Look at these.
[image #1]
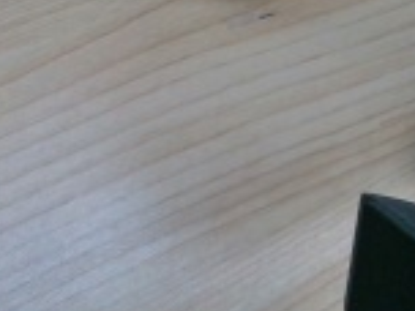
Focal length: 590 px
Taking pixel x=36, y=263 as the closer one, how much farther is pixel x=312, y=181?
0.030 m
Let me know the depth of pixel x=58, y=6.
0.190 m
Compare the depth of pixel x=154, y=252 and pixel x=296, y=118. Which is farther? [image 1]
pixel x=296, y=118
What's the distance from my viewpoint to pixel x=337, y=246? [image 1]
0.162 m
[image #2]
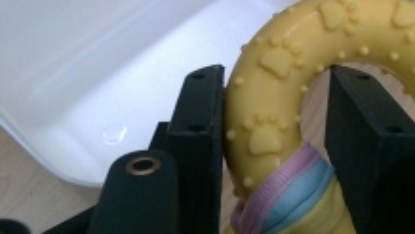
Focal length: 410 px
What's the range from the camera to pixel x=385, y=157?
0.069 m
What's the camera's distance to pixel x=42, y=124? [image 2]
0.332 m
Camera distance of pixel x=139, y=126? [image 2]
0.335 m
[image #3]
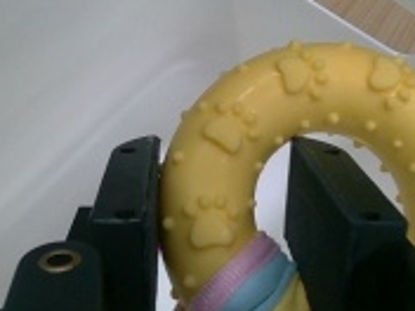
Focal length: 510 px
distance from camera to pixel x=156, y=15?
0.270 m
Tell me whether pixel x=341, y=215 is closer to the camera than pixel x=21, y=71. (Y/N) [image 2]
Y
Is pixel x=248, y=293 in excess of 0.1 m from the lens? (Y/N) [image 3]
N
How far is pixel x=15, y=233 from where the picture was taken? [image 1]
0.144 m
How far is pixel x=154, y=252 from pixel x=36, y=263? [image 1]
0.030 m
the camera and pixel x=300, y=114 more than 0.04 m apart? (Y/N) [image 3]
Y
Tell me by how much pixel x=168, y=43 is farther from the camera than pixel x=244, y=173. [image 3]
0.213 m
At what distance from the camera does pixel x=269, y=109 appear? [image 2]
0.079 m
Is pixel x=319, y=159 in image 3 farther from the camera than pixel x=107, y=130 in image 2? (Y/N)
N
